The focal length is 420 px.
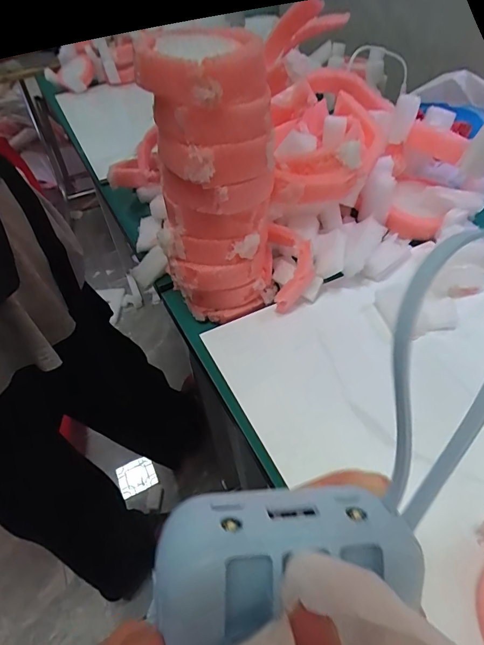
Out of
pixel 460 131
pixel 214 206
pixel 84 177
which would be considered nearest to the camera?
pixel 214 206

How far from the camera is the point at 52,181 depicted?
7.696 ft

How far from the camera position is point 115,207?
68.8 centimetres

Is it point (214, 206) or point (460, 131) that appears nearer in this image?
point (214, 206)

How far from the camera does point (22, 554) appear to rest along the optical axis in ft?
3.382

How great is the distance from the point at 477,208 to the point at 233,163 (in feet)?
1.003

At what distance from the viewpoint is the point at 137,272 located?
1.671 feet

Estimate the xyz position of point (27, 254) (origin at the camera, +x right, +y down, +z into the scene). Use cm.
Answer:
(-22.8, -7.2, 44.6)

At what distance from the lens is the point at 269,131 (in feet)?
1.104

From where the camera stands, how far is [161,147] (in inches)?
13.54

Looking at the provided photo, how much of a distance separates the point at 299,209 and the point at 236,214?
0.385 feet

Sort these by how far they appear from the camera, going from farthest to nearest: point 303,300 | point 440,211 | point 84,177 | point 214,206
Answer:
point 84,177 > point 440,211 > point 303,300 > point 214,206

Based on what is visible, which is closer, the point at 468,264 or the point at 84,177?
the point at 468,264

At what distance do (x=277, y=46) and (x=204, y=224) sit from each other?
32.0cm

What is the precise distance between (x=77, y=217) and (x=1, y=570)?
6.231ft

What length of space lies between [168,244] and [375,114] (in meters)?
0.316

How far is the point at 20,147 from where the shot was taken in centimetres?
245.7

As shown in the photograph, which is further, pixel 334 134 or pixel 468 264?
pixel 334 134

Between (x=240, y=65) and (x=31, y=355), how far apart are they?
316 millimetres

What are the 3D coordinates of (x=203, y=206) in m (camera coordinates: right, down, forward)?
(-0.032, -0.096, 0.347)

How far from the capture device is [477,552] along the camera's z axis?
267 millimetres

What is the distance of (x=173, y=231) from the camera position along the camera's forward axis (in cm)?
38.4

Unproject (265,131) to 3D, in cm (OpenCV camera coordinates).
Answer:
(1.9, -15.3, 33.6)
